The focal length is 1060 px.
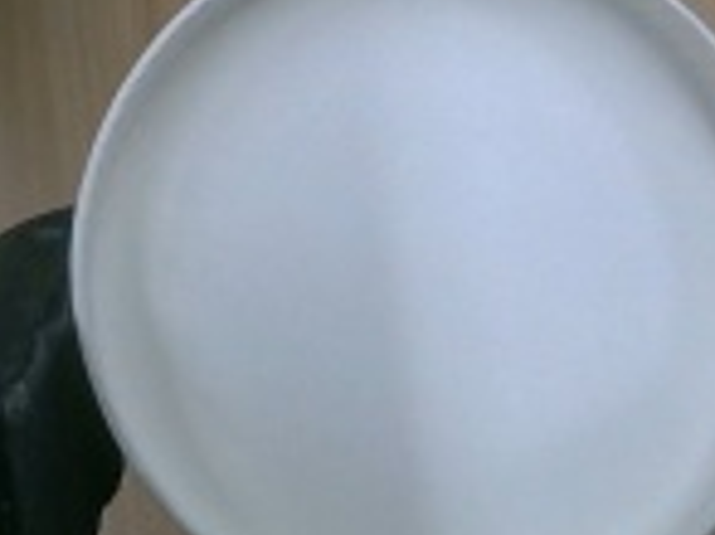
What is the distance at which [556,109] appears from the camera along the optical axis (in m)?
0.078

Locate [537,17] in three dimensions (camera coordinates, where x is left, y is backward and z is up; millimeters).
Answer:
(-13, -78, 19)

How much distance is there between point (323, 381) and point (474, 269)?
1.3 centimetres

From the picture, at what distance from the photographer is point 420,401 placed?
0.075 m

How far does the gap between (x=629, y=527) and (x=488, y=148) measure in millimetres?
28

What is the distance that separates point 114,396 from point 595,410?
3.4 centimetres

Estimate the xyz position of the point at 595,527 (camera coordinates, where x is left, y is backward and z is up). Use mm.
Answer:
(-16, -73, -18)

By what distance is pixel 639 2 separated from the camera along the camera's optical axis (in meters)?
0.076

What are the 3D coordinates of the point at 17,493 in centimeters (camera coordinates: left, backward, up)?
(2.2, -6.8, -1.4)

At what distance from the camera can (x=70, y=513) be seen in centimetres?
7.8

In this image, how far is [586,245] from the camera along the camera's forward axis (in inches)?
3.04

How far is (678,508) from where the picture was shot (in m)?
0.073

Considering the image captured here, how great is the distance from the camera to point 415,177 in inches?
3.06

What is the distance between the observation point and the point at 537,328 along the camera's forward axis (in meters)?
0.076

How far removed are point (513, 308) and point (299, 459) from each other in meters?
0.019

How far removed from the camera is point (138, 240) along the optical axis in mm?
76
